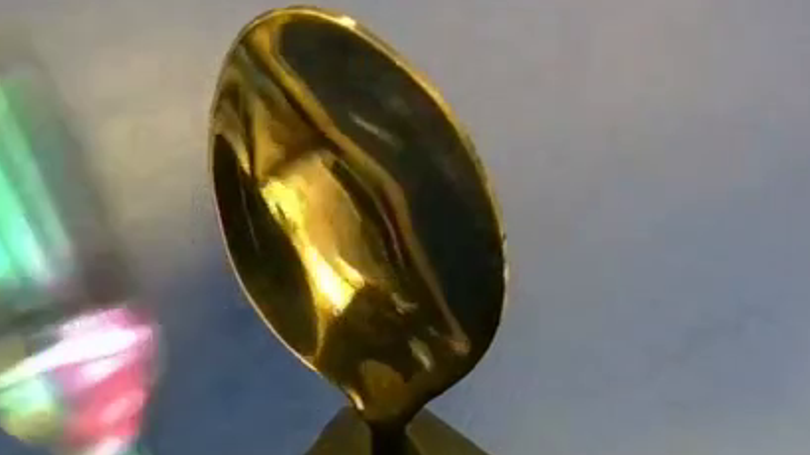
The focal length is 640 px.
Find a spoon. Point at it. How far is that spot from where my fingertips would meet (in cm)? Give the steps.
Where the fingertips would meet: pixel (382, 435), depth ≈ 11.0 cm
Spoon: pixel (353, 194), depth ≈ 9.5 cm
Forward = object depth - fingertip depth = 9.5 - 11.0 = -1.5 cm
Right of the fingertips ≈ -0.6 cm
Down from the fingertips ≈ -3.8 cm
Total distance = √(forward² + right² + down²) = √((-1.5)² + (-0.6)² + (-3.8)²) = 4.1 cm
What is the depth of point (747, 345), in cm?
14.6
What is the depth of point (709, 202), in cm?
14.0
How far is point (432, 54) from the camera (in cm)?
12.5
